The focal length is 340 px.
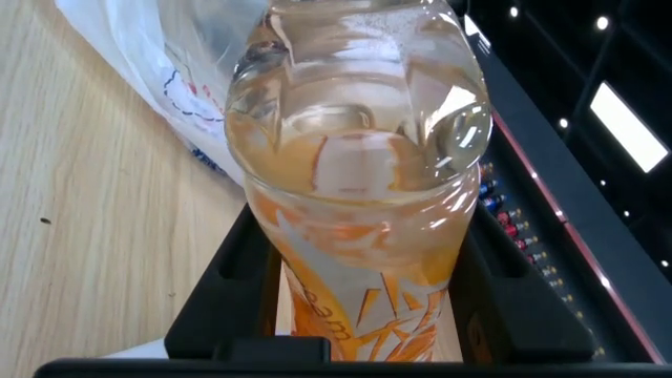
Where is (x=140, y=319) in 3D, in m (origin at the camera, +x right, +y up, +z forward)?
(-0.109, -0.073, 0.195)

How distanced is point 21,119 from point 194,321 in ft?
0.627

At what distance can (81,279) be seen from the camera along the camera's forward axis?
0.175 meters

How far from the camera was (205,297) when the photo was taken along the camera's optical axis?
0.247 ft

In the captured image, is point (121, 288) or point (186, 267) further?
point (186, 267)

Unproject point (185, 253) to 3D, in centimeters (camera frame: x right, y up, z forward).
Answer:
(-10.7, -4.5, 25.2)

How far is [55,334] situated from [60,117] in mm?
127

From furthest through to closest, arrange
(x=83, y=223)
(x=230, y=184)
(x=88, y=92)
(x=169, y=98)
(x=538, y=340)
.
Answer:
(x=230, y=184) > (x=169, y=98) > (x=88, y=92) > (x=83, y=223) > (x=538, y=340)

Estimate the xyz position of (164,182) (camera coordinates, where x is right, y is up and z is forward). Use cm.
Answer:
(-12.9, 0.8, 26.4)

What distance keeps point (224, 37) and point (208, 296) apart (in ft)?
1.465

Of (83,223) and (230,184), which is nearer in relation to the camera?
(83,223)

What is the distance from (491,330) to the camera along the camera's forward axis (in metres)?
0.073

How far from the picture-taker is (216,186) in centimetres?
32.9

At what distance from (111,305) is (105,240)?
1.47 inches

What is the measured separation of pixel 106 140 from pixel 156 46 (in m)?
0.128

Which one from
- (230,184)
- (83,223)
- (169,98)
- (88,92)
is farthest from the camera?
(230,184)

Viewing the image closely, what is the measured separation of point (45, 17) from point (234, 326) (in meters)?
0.274

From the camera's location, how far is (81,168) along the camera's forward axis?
0.203 m

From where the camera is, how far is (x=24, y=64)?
0.198m

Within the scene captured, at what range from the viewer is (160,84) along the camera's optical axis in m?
0.282

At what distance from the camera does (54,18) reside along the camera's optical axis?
23.2 centimetres

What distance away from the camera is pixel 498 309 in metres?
0.072

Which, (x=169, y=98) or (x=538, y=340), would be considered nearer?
(x=538, y=340)
